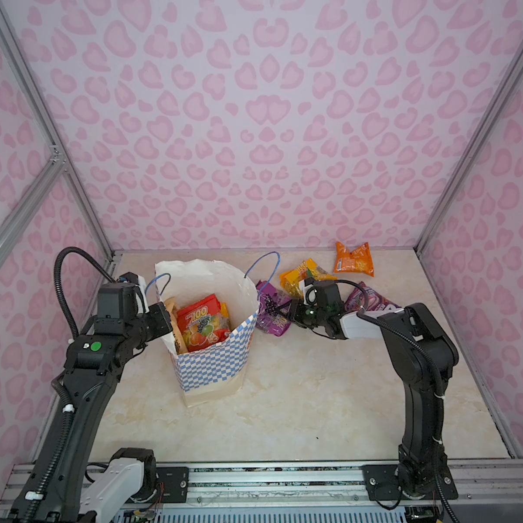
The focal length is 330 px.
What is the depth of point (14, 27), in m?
0.73
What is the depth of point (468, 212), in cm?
101.8
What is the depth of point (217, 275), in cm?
87.7
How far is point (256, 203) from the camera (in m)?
1.10
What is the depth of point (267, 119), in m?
0.91
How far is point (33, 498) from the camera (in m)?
0.38
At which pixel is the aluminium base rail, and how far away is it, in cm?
(220, 487), 75.6 cm
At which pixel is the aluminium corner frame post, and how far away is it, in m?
(21, 63), 0.757 m
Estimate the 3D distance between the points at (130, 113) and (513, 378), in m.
1.25
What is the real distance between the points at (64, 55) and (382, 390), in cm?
116.2
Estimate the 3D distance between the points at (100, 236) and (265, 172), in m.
0.63
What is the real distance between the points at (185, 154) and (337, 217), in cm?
56.0
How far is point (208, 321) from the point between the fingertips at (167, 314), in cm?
12.9
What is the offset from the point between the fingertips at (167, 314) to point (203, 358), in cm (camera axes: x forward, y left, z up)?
-4.0, -9.0, -9.4
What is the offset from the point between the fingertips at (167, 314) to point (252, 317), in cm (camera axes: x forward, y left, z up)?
-2.2, -19.8, -0.4
